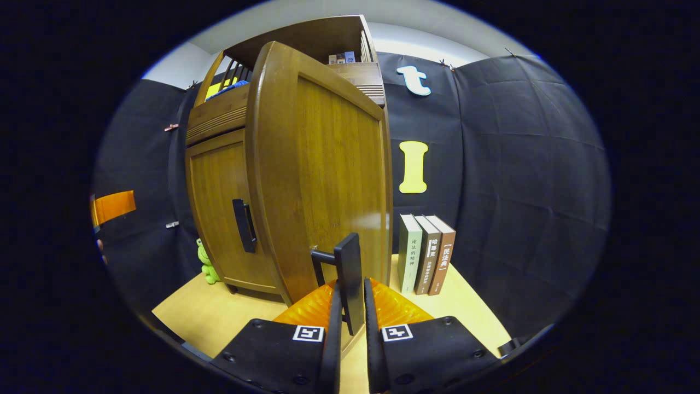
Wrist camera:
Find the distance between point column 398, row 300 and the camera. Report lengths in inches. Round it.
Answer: Roughly 4 in.
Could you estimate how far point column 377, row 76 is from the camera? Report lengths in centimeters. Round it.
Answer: Somewhere near 30 cm.
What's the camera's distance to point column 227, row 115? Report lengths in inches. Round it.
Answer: About 12 in.
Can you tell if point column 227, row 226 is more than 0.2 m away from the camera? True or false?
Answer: true
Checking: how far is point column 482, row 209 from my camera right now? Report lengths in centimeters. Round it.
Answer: Estimated at 85 cm.
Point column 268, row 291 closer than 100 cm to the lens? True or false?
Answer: true
